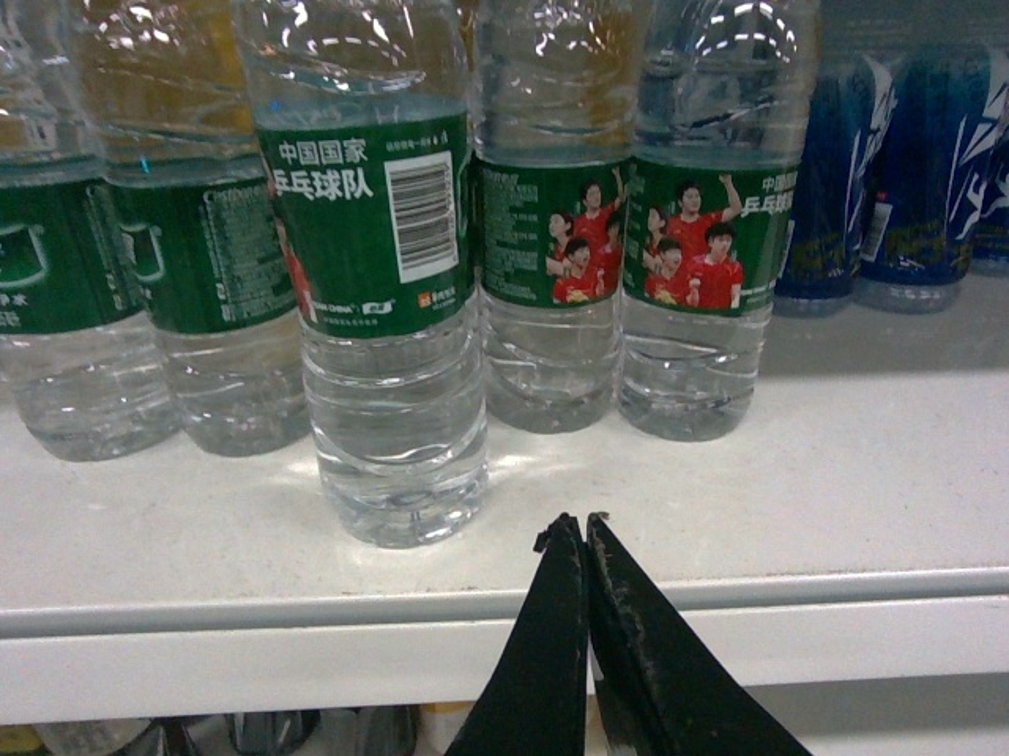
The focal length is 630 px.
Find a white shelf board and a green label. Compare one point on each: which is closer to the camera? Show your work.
White shelf board: at (828, 542), depth ≈ 22.5 cm
Green label: at (369, 196), depth ≈ 15.6 cm
Depths: 15.6 < 22.5
Closer: green label
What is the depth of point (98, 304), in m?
0.24
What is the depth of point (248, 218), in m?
0.22
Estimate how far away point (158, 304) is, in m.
0.23
